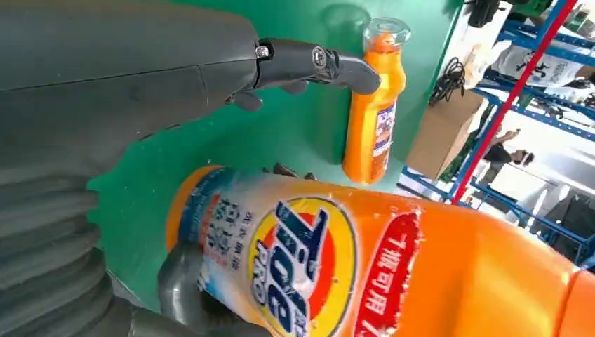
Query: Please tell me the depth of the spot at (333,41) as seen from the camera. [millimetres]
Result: 417 millimetres.
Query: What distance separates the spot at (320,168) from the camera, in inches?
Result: 22.2 inches.
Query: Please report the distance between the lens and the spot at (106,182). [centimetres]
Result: 25.8 centimetres.
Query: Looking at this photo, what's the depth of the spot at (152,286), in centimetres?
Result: 35.6 centimetres.
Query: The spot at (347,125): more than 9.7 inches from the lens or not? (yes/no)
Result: Yes.
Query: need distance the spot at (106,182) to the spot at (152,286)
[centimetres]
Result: 16.1 centimetres.
